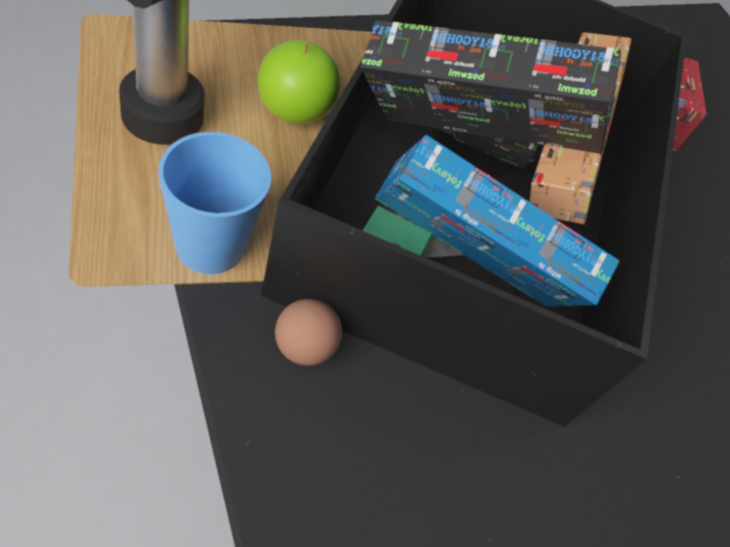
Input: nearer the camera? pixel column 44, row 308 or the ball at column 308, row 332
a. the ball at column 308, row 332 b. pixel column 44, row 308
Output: a
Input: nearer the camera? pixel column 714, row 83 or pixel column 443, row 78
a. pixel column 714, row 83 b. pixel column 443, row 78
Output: b
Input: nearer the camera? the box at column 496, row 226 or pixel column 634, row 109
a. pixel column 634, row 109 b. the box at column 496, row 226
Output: b
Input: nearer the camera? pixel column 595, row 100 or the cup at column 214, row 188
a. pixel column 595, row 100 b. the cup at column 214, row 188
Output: a
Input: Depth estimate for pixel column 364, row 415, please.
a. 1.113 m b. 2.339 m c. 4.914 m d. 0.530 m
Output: d
